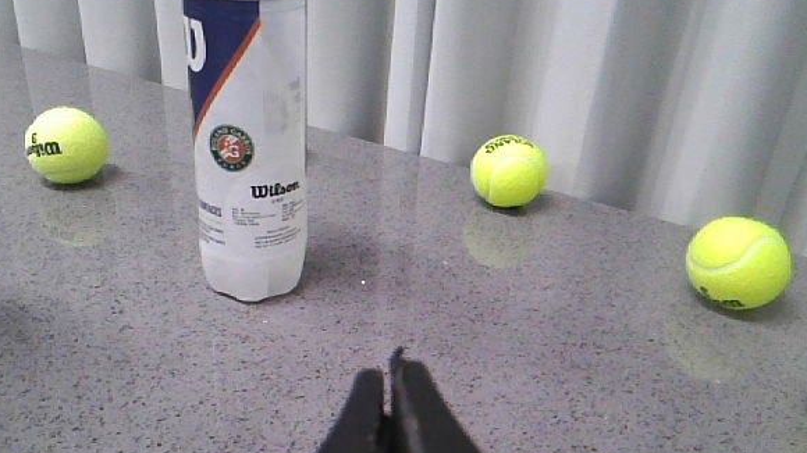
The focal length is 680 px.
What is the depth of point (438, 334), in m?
0.456
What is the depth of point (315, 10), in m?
0.753
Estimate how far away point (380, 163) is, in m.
0.716
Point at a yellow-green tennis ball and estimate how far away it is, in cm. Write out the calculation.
Position in the image: (67, 142)
Opposite edges: (66, 107), (66, 182)
Span in the image = 182 - 107 = 75 px
True span ~ 6.5 cm
Distance from the camera = focal length * true span / span in the image = 680 * 6.5 / 75 = 58.9 cm
